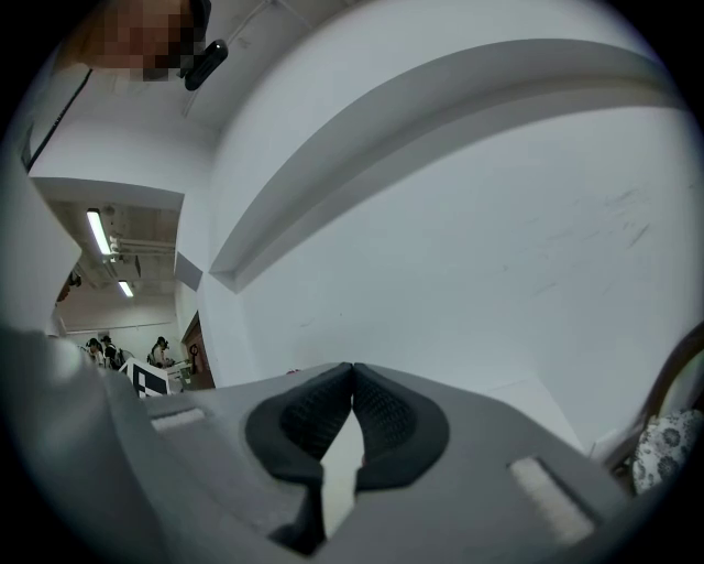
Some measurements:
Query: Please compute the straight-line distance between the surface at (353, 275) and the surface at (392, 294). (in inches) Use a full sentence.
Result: The vector from the surface at (353, 275) to the surface at (392, 294) has a length of 4.9 inches.
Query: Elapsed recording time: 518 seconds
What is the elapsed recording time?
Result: 518 seconds
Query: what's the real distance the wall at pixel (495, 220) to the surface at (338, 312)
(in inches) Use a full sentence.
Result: The 3D distance between the wall at pixel (495, 220) and the surface at (338, 312) comes to 18.7 inches.
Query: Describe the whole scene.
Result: A fisheye view looks over a grey gripper with black fingers towards a large white wall with a curved-looking recess. On the left, an opening leads to another area with ceiling lights and a few people in the background. Part of a brown curved frame with a patterned fabric is at the right edge.
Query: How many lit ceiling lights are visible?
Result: Two lights
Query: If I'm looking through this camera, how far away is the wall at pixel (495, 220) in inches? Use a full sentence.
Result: The wall at pixel (495, 220) is at a depth of 11.2 inches.
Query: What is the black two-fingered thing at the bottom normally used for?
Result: It is a gripper, used for grasping and holding objects.
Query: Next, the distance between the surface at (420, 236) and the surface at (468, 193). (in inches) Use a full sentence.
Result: distance from the surface at (420, 236) to the surface at (468, 193) is roughly 6.0 inches
